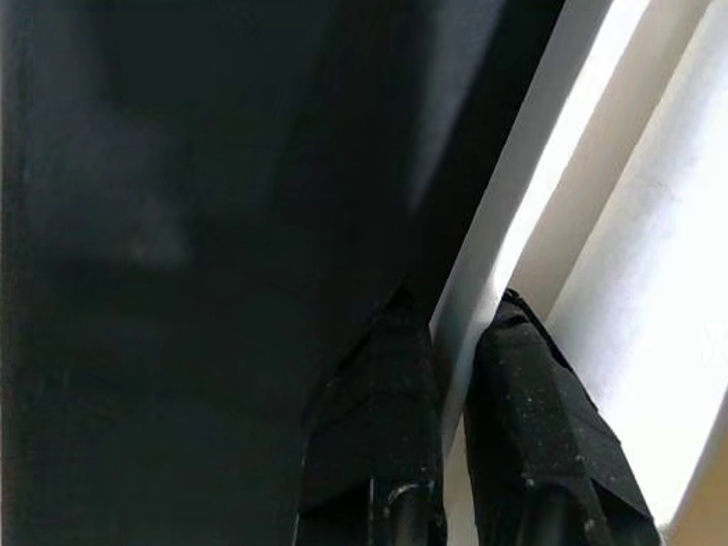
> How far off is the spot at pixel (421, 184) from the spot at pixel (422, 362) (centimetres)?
Close to 5cm.
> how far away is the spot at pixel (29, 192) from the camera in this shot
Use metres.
Around 0.11m.
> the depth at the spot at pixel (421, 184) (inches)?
4in.
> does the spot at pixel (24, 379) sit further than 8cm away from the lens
Yes.
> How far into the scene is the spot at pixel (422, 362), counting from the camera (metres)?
Roughly 0.07m.
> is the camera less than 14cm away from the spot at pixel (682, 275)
Yes.
